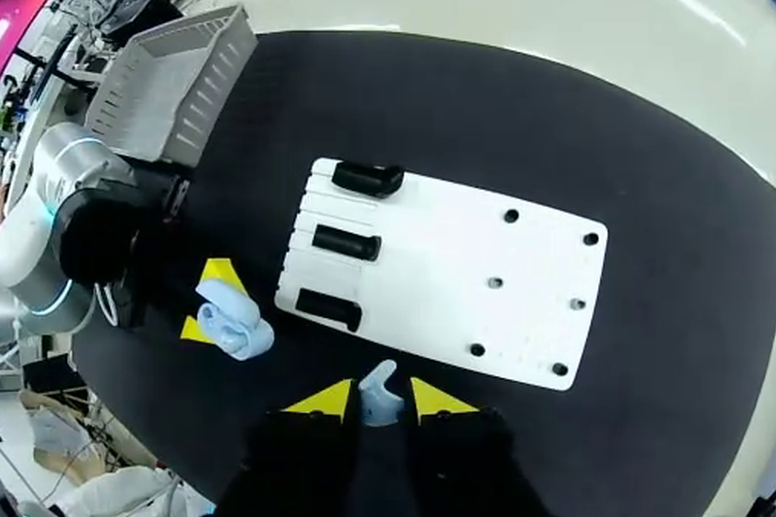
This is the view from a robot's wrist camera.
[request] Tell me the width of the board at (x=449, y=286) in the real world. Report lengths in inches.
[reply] roughly 6.2 inches
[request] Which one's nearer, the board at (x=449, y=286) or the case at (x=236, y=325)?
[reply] The case, I think.
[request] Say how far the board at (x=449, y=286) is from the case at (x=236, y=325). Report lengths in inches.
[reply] Somewhere around 7.0 inches.
